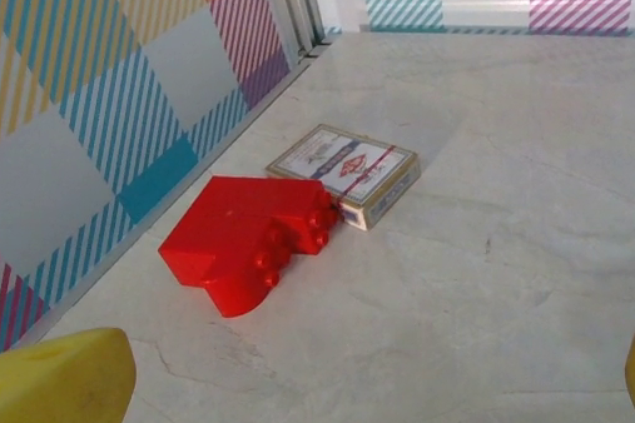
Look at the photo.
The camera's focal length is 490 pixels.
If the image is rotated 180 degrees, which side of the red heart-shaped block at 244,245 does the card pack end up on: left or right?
left
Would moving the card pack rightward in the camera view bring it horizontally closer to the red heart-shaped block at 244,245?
no
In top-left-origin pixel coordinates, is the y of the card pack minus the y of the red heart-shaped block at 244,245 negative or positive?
negative
